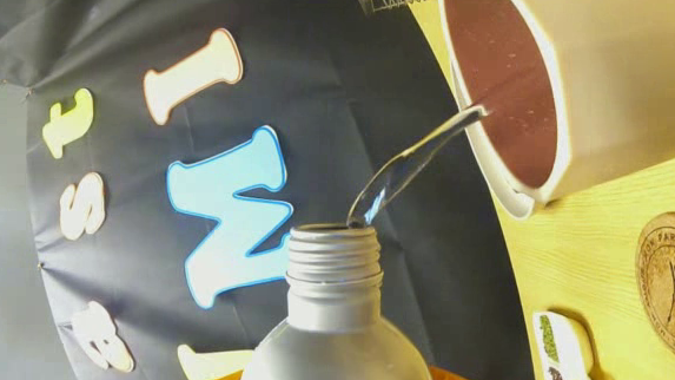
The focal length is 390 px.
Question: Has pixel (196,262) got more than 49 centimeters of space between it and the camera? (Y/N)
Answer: Y

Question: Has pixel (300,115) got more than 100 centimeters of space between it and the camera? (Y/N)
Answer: N

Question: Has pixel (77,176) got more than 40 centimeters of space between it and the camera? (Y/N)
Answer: Y

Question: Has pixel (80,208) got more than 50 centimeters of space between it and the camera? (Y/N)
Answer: Y

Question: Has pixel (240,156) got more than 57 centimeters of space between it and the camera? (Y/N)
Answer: Y

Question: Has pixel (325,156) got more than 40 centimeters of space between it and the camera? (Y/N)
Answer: Y

